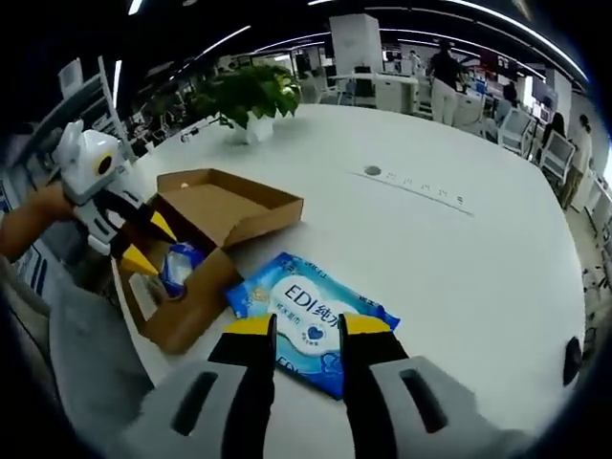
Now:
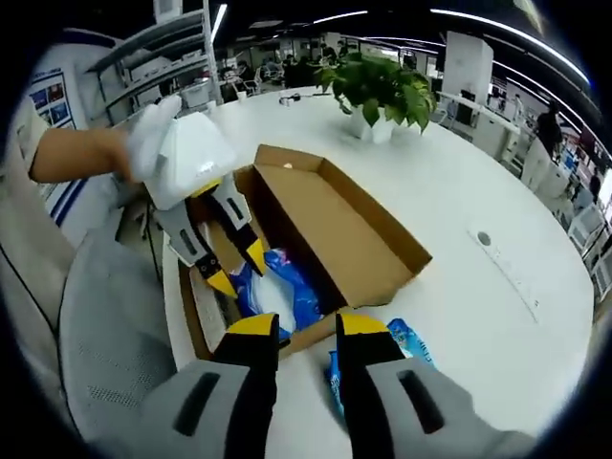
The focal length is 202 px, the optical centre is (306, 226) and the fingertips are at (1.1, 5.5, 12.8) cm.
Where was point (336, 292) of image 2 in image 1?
[212, 243]
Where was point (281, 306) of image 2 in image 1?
[188, 274]
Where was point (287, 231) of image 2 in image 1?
[186, 226]
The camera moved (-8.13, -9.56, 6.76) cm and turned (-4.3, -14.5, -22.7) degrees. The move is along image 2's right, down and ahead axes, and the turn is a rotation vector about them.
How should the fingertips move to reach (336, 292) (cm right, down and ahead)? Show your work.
Same point in image 1: (212, 243)
Lens distortion: small
Without the rotation = (212, 243) rotated by (4.3, 14.5, 22.7) degrees = (271, 202)
Disparity in y = 202 - 292 = -90 px
Pixels from centre = 202 - 226 = -24 px
Depth = (focal length × move down - pixels from centre × move ahead) / disparity = (202 × (-9.56) - (-24) × 6.76) / (-90) = (-1931.12 - (-162.24)) / (-90) = -1768.88 / (-90) = 19.7 cm
Right of the camera ≈ 3.0 cm
Down from the camera ≈ 6.7 cm
Offset = (right, down, depth) - fingertips = (3.0, 6.7, 19.7) - (1.1, 5.5, 12.8) = (1.9, 1.2, 6.9) cm
Between the fingers? no
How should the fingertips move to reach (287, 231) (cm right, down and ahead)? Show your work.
Same point in image 1: (186, 226)
Lens distortion: too large to triangulate
Estimated depth ≈ 27.0 cm
Right of the camera = (x - centre x) × depth / focal length = (287 - 306) × 27.0 / 202 = -2.5 cm
Down from the camera = (y - centre y) × depth / focal length = (231 - 226) × 27.0 / 202 = 0.7 cm
Offset = (right, down, depth) - fingertips = (-2.5, 0.7, 27.0) - (1.1, 5.5, 12.8) = (-3.6, -4.8, 14.2) cm
Between the fingers? no
